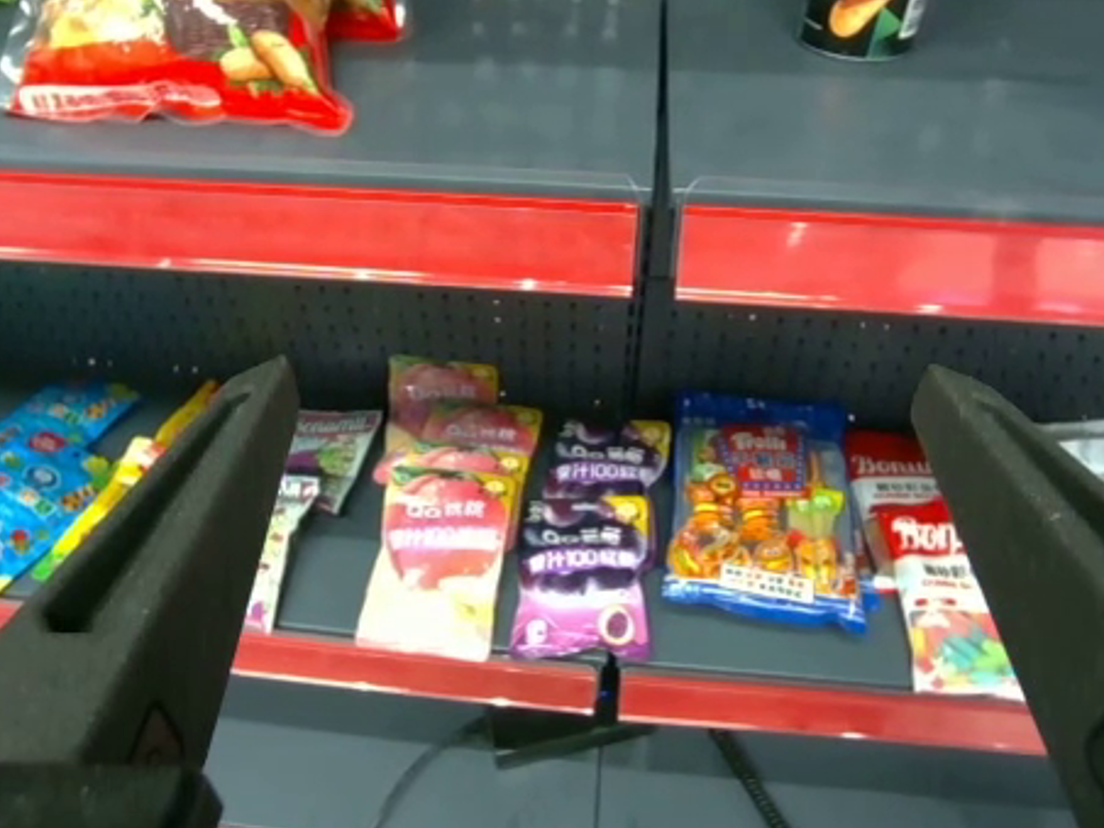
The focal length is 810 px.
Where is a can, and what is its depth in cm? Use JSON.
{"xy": [880, 10], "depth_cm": 43.4}
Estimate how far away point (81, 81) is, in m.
0.40
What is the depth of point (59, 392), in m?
0.81
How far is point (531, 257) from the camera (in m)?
0.35
